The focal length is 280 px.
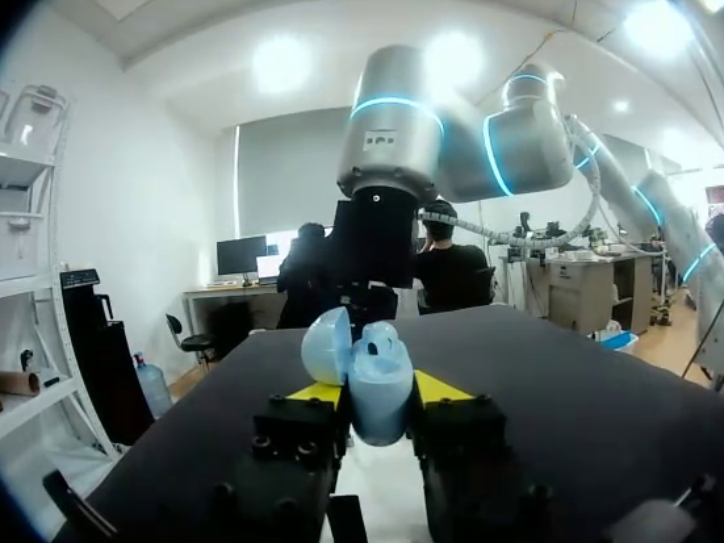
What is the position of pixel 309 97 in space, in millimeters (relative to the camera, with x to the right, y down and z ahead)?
(-547, -1714, 2325)

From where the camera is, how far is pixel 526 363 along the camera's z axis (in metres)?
0.337

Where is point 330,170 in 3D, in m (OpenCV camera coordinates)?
(-0.325, -1.013, 2.639)

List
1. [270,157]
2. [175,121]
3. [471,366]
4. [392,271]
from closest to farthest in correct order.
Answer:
[392,271] → [471,366] → [175,121] → [270,157]

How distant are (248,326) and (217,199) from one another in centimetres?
141.3

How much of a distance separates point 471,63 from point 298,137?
185.8 centimetres

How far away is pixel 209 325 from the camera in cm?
237.1

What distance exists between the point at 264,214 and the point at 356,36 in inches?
74.61

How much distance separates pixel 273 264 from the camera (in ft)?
7.509

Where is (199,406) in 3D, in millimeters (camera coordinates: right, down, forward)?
(-231, 188, 305)

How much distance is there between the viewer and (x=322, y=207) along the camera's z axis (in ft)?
8.730

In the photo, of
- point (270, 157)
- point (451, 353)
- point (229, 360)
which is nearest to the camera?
point (451, 353)

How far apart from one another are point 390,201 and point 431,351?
319 millimetres

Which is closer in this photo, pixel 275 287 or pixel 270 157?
pixel 275 287

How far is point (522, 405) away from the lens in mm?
241

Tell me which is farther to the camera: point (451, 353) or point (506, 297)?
point (506, 297)

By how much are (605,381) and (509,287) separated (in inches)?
96.60

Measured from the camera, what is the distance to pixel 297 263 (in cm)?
23.2

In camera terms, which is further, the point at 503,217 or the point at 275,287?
the point at 503,217

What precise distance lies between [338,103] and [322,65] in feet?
2.365

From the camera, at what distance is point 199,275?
2.361 metres

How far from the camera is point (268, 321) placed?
8.397ft

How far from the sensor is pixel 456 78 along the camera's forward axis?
2.040 metres
